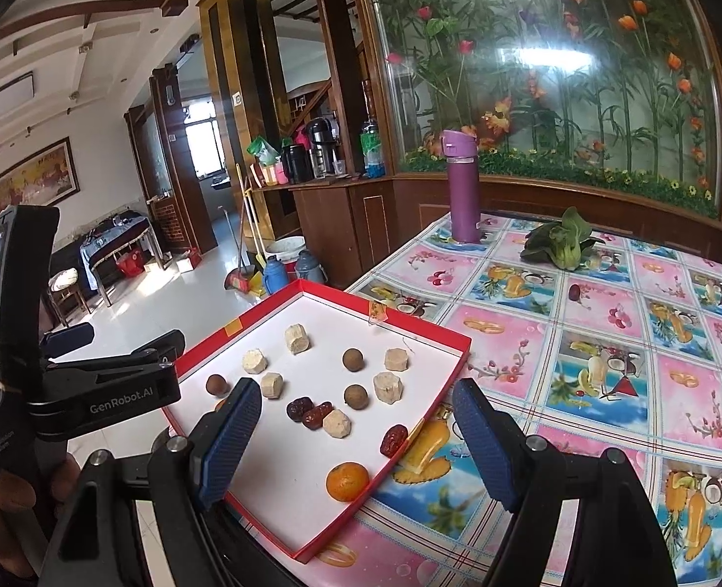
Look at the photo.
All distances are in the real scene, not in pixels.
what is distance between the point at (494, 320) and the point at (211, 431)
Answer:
35.4 centimeters
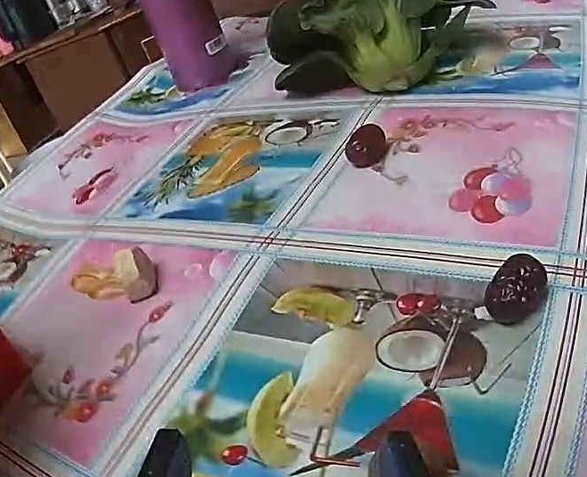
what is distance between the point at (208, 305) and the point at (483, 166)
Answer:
15.2 centimeters
